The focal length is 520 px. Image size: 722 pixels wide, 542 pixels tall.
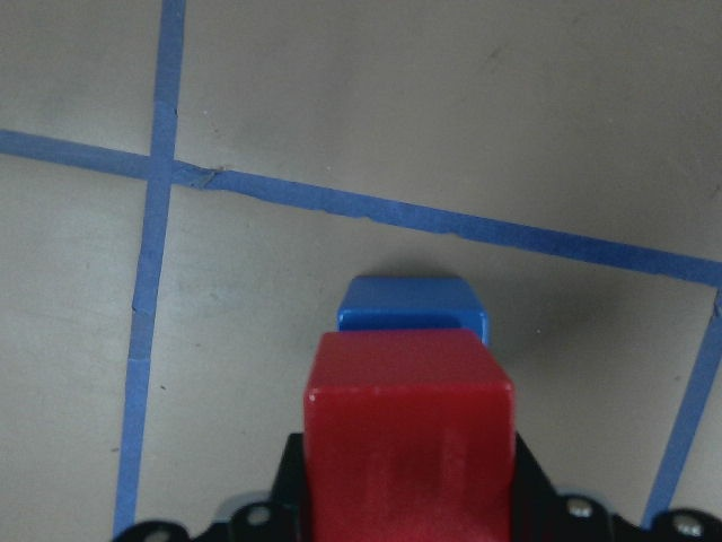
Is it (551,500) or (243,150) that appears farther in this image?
(243,150)

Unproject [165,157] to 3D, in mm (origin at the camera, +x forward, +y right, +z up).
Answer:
(215, -81, 46)

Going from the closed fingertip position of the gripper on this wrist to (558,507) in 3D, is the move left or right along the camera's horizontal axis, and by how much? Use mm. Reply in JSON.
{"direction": "right", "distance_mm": 30}

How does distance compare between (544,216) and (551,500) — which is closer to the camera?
(551,500)

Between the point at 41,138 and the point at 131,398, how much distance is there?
118 millimetres

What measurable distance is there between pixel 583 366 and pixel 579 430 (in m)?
0.030

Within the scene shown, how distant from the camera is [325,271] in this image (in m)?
0.220

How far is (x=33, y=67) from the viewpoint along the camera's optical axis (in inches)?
8.28

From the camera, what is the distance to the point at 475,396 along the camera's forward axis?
0.121m

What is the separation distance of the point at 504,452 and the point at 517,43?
0.496 feet

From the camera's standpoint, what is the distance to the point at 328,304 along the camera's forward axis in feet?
0.731

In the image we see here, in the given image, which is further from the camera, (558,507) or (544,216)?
(544,216)

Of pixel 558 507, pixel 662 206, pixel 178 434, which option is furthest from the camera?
pixel 178 434

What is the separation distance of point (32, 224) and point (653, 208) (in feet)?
0.843

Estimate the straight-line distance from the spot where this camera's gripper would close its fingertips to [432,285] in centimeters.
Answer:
7.1

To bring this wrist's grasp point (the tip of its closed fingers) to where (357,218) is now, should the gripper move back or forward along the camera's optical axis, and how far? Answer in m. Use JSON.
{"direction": "forward", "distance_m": 0.055}

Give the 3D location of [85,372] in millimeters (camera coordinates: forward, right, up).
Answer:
(236, -125, -45)

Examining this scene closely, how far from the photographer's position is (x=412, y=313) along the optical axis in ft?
0.566

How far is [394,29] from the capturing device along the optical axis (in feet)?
0.656

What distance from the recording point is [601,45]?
19.7 centimetres

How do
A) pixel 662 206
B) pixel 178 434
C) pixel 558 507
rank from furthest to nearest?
1. pixel 178 434
2. pixel 662 206
3. pixel 558 507

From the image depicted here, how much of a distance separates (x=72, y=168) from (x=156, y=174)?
0.117 feet

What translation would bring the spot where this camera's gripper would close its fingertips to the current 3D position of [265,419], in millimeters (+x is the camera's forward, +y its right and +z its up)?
(75, -55, -9)

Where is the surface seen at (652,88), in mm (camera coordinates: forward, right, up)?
(199, 110, 69)

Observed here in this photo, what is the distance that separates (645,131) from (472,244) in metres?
0.078

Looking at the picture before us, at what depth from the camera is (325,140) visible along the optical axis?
21.0 centimetres

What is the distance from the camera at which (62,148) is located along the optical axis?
0.216 metres
